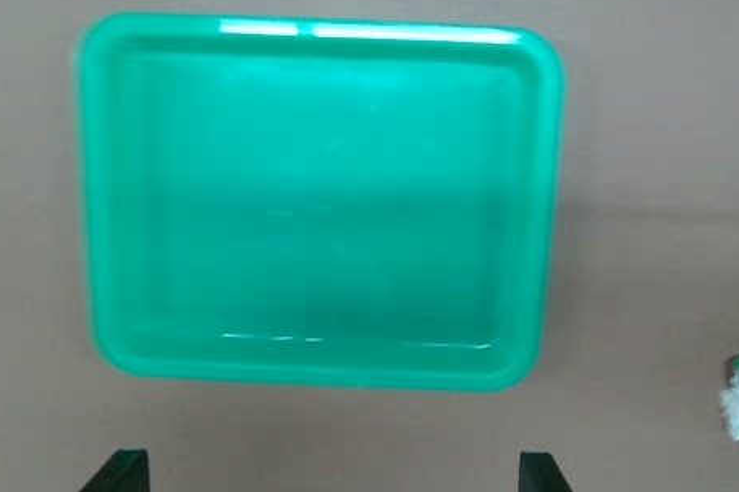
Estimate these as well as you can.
### Would the gripper have to move left or right to meet the green tray at (324, 28)?
[1] left [2] right
1

### How far does the hand need to go straight ahead to be even with the green tray at (324, 28)?
[1] 0.279 metres [2] 0.403 metres
1

### How much higher or lower than the tool line is the green tray at (324, 28), as seen by the wrist camera?
[1] 0.175 metres down [2] 0.175 metres up
2

